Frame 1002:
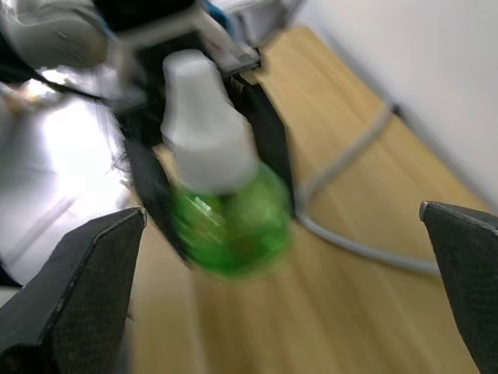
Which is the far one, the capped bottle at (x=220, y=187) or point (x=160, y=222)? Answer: Point (x=160, y=222).
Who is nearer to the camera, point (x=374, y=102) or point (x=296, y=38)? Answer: Point (x=374, y=102).
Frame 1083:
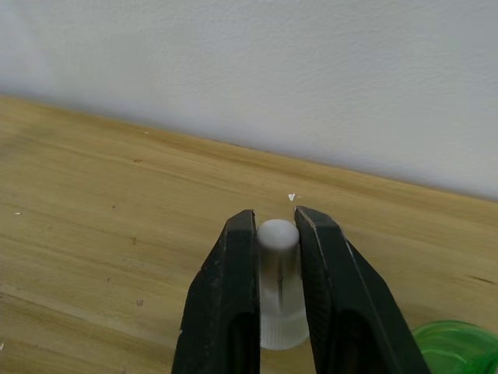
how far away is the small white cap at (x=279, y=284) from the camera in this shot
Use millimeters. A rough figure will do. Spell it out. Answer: Ninety-three millimetres.
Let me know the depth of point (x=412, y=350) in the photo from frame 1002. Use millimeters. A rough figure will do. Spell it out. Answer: Two hundred sixty-four millimetres.
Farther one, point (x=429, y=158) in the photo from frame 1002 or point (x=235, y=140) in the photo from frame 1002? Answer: Point (x=429, y=158) in the photo from frame 1002.
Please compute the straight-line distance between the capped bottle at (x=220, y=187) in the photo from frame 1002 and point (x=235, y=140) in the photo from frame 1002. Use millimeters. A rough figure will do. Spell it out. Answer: Nineteen millimetres.
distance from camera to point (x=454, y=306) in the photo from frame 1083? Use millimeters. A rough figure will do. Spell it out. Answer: One hundred twenty millimetres.
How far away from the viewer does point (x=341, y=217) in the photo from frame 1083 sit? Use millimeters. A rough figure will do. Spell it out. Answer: One hundred forty-seven millimetres.
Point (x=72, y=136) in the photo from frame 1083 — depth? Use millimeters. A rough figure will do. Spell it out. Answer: One hundred seventy-one millimetres.
